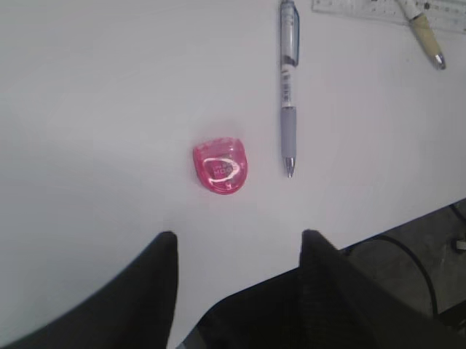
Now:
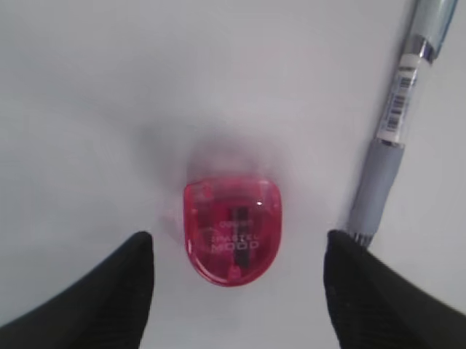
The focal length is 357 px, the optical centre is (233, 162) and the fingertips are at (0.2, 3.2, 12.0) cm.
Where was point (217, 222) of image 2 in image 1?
[213, 161]
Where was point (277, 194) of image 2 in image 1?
[240, 143]
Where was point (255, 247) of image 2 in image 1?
[235, 171]
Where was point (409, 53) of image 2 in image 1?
[284, 63]
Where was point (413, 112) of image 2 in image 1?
[295, 91]
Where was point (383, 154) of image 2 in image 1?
[287, 114]
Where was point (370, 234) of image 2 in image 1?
[293, 156]
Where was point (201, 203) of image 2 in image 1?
[203, 154]
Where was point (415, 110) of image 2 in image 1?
[295, 90]
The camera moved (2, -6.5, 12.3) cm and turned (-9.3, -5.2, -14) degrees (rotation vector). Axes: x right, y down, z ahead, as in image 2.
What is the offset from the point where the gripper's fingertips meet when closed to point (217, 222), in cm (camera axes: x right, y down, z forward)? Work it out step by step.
Same point in image 1: (213, 161)
Lens distortion: small
Corrected for the turn = (213, 161) rotated by (9.3, 5.2, 14) degrees = (253, 102)
Parallax in y = 102 - 222 = -120 px
Pixels from centre = 102 - 162 = -60 px
Depth = (focal length · move down - pixels from centre · move ahead) / parallax = (357 · (-6.5) - (-60) · 12.3) / (-120) = (-2320.5 - (-738)) / (-120) = -1582.5 / (-120) = 13.2 cm
Right of the camera = (x - centre x) · depth / focal length = (217 - 233) · 13.2 / 357 = -0.6 cm
Down from the camera = (y - centre y) · depth / focal length = (222 - 162) · 13.2 / 357 = 2.2 cm
From the fingertips = (right, down, depth) - fingertips = (-0.6, 2.2, 13.2) - (0.2, 3.2, 12.0) = (-0.8, -1.0, 1.2) cm
Is that point where the fingertips would close? maybe
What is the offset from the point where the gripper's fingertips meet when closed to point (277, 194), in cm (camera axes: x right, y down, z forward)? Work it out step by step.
Same point in image 1: (240, 143)
Lens distortion: small
Corrected for the turn = (240, 143) rotated by (9.3, 5.2, 14) degrees = (285, 90)
Parallax in y = 90 - 194 = -104 px
Pixels from centre = 90 - 162 = -72 px
Depth = (focal length · move down - pixels from centre · move ahead) / parallax = (357 · (-6.5) - (-72) · 12.3) / (-104) = (-2320.5 - (-885.6)) / (-104) = -1434.9 / (-104) = 13.8 cm
Right of the camera = (x - centre x) · depth / focal length = (277 - 233) · 13.8 / 357 = 1.7 cm
Down from the camera = (y - centre y) · depth / focal length = (194 - 162) · 13.8 / 357 = 1.2 cm
From the fingertips = (right, down, depth) - fingertips = (1.7, 1.2, 13.8) - (0.2, 3.2, 12.0) = (1.5, -2.0, 1.8) cm
Is that point where the fingertips would close? no
